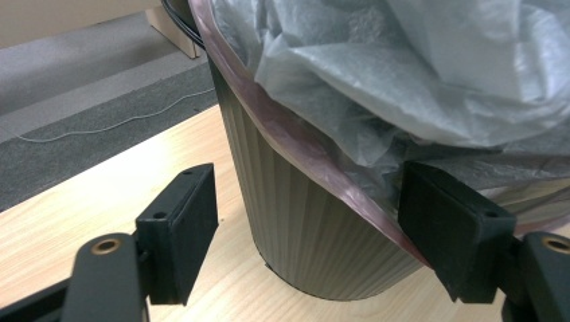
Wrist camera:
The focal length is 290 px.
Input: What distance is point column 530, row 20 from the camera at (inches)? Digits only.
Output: 3
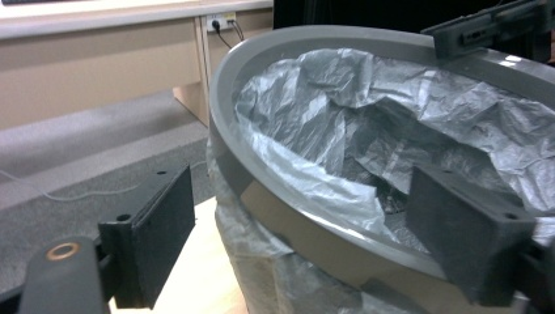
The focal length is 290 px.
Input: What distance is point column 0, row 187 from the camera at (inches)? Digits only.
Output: 53
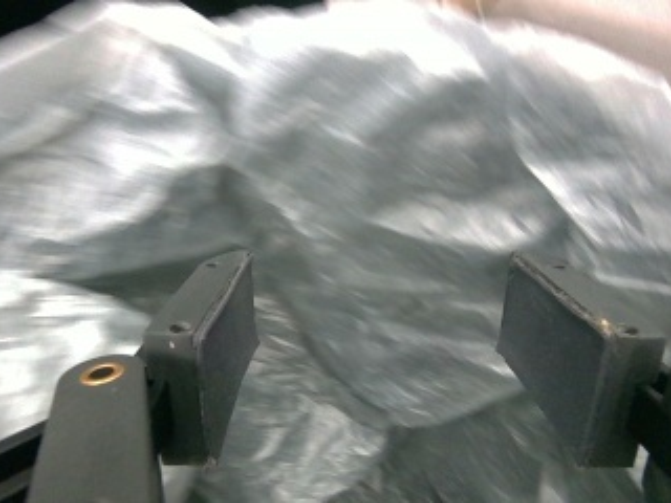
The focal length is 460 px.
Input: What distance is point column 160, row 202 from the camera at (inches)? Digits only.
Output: 6
